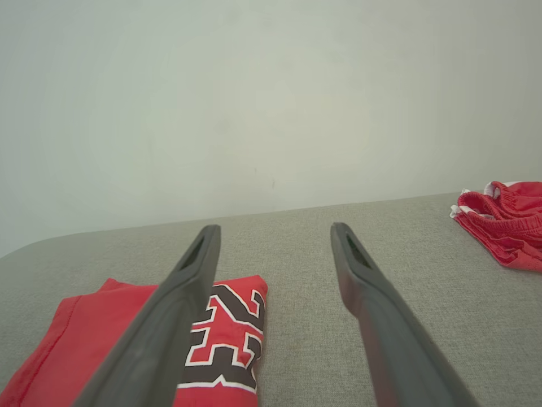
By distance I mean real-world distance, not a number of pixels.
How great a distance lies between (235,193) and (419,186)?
1.375ft

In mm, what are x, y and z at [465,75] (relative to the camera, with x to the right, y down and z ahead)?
(360, -238, 502)

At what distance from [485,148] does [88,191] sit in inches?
37.13

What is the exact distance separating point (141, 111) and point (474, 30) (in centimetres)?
67.5

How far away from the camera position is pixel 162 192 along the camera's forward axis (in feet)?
2.338

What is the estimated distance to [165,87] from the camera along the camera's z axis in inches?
24.27

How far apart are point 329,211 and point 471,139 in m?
0.349

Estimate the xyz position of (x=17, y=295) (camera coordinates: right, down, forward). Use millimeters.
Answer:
(-355, 128, 382)

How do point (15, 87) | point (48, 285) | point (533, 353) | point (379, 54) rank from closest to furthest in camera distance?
point (533, 353), point (48, 285), point (379, 54), point (15, 87)

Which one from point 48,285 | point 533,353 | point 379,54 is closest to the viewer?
point 533,353

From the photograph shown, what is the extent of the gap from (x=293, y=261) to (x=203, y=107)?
17.13 inches

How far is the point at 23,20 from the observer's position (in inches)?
24.45

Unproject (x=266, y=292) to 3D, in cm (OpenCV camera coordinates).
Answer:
(-0.4, 9.3, 28.3)

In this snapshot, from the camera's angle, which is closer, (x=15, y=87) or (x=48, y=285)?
(x=48, y=285)

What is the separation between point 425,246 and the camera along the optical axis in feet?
1.005

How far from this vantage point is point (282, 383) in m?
0.196

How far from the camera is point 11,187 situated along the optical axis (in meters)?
0.800

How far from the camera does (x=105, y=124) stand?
674 mm

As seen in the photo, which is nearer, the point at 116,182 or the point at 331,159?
the point at 331,159

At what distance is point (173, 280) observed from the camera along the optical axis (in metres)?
0.080

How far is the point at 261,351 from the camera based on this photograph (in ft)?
0.729

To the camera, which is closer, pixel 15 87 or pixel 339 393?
pixel 339 393

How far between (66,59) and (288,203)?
581mm
